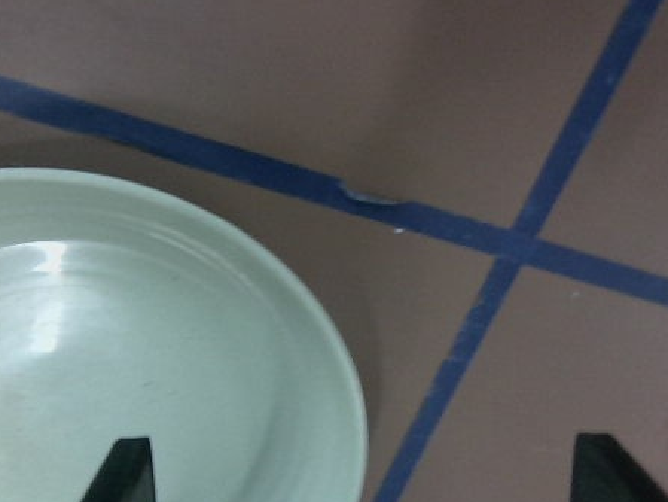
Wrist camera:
**Question:** I'd like to know the distance between pixel x=457, y=151 and pixel x=609, y=379. (in meters) Return JSON.
**Answer:** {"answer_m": 0.108}

**Question:** I'd like to know the distance between pixel x=427, y=33 and pixel x=400, y=106. (in meters) Return JSON.
**Answer:** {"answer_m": 0.021}

**Question:** I'd like to know the distance between pixel x=350, y=231 and pixel x=342, y=249. (in meters) Return JSON.
**Answer:** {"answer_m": 0.007}

**Question:** How far away does pixel x=457, y=151 sit from the point where this was shot (meters)? Return JSON.
**Answer:** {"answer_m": 0.215}

**Question:** Find the distance between pixel x=609, y=379 and the camera. (in meters) Return JSON.
**Answer:** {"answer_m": 0.256}

**Question:** How far is pixel x=427, y=33 from where the picture was taken (meters)? Return JSON.
**Answer:** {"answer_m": 0.200}

